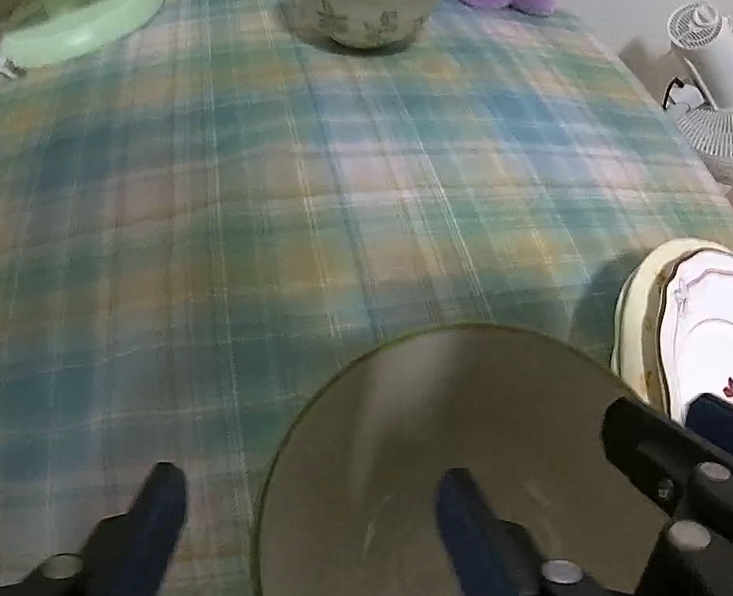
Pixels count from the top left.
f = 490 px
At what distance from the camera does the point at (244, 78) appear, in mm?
320
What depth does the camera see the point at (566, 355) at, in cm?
14
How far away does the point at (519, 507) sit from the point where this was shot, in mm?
150
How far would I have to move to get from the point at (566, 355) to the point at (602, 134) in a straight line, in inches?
11
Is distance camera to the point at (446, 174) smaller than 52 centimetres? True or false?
True.
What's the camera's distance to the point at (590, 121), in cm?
36
